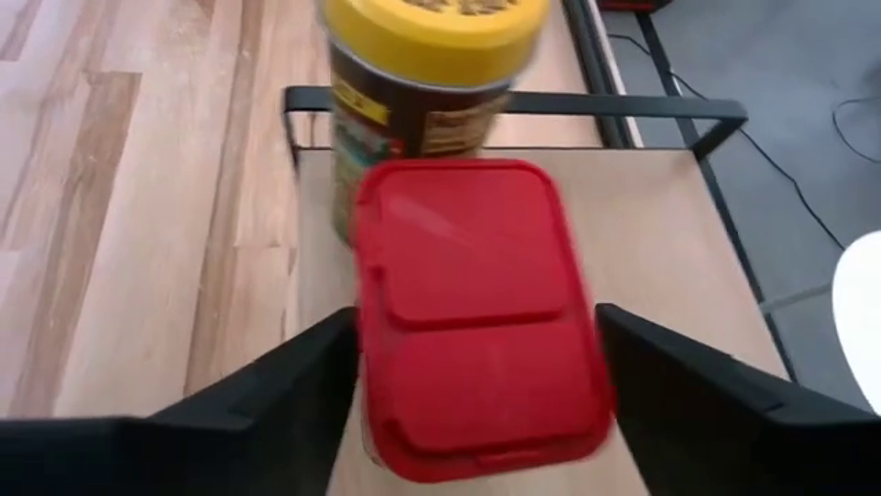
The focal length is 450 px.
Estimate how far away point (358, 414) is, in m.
0.151
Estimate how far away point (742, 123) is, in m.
0.204
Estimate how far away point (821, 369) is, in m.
1.327
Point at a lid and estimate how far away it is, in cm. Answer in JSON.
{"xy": [487, 400], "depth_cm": 8.0}
